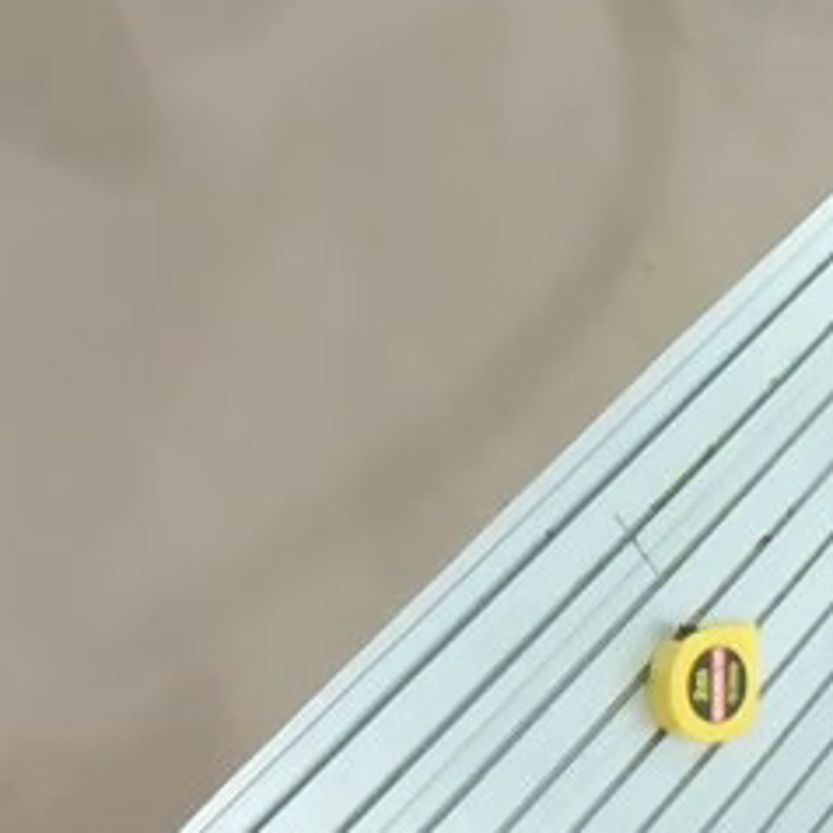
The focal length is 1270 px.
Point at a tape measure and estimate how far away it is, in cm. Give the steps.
Location: (708, 666)
Opposite edges: (703, 628), (703, 740)
Apparent span = 740 - 628 = 112 px
Actual span: about 5.6 cm
Distance = focal length * actual span / apparent span = 1270 * 5.6 / 112 = 63.5 cm
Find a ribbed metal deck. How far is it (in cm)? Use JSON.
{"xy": [481, 813], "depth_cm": 59.9}
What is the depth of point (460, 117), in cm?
43.0
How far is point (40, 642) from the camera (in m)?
0.364
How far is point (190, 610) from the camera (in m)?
0.388
